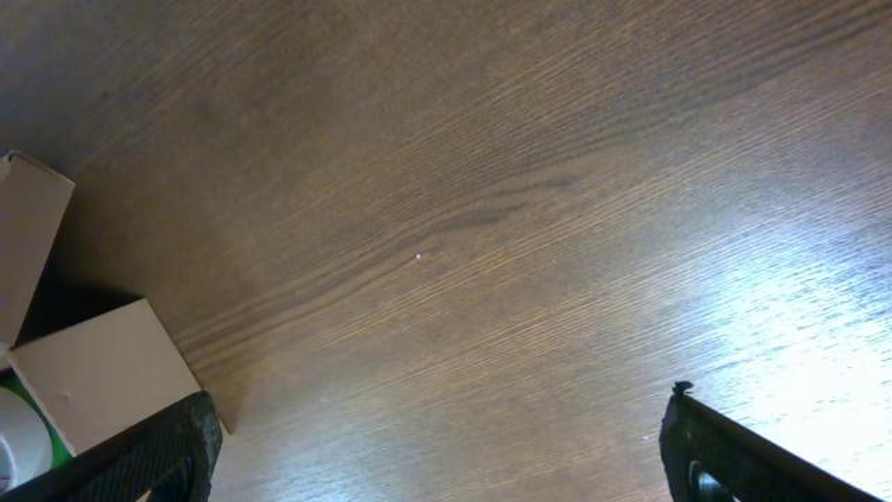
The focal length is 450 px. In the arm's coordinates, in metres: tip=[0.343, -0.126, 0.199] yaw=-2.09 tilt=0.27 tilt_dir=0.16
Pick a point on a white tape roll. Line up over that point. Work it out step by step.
White tape roll: at (25, 446)
Where the gripper would land: (498, 235)
Error right in the picture ≈ -0.335 m
Error up in the picture ≈ -0.160 m
Picture right, in the arm's axes = (cos(yaw), sin(yaw)) = (cos(-2.09), sin(-2.09)) = (-0.496, -0.868)
Picture up, in the arm's axes = (-sin(yaw), cos(yaw)) = (0.868, -0.496)
Move = error right × picture right + error up × picture up = -0.335 × (-0.496, -0.868) + (-0.160) × (0.868, -0.496) = (0.027, 0.370) m
Target = tip + move = (0.343, -0.126) + (0.027, 0.370) = (0.370, 0.244) m
Length of the move = √(0.027² + 0.370²) = 0.371 m
Already lined up (within 0.02 m)? 0.371 ≥ 0.02, so no
